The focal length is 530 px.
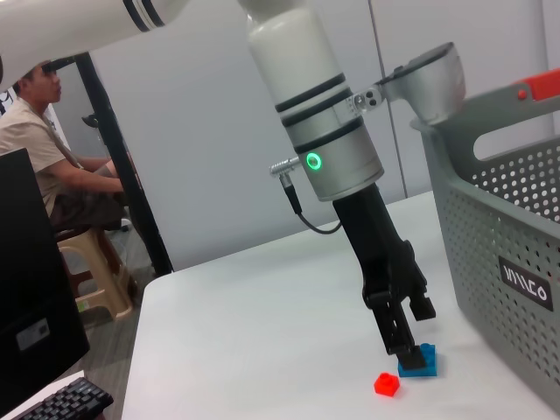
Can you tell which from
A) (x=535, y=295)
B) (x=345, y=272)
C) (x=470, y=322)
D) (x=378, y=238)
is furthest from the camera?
(x=345, y=272)

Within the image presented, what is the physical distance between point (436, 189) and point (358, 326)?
6.65 inches

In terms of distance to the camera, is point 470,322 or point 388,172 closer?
point 470,322

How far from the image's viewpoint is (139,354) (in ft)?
1.990

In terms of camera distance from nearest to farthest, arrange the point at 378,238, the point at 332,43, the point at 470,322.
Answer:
the point at 378,238 → the point at 470,322 → the point at 332,43

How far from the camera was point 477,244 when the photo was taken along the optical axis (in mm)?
405

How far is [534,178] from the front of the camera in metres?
0.528

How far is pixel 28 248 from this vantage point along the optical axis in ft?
2.450

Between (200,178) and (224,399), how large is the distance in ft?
1.287

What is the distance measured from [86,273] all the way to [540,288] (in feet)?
8.702

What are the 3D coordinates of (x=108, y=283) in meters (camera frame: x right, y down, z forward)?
(-0.798, 0.315, 2.403)

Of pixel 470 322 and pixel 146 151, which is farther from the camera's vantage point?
pixel 146 151

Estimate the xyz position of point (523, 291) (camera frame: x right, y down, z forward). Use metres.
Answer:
(0.160, 0.053, 0.359)

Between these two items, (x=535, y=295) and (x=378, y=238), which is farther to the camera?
(x=378, y=238)

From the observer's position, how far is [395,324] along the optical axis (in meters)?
0.416

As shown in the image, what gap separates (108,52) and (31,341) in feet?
1.397

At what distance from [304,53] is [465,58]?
49.1 cm

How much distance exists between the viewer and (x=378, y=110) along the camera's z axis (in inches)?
31.18

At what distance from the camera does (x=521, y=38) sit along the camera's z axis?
77.0cm

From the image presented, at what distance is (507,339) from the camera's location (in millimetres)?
404

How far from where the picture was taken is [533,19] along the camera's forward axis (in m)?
0.761

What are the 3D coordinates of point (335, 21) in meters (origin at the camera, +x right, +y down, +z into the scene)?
(0.070, -0.267, 0.742)

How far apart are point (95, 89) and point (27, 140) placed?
1.125 metres
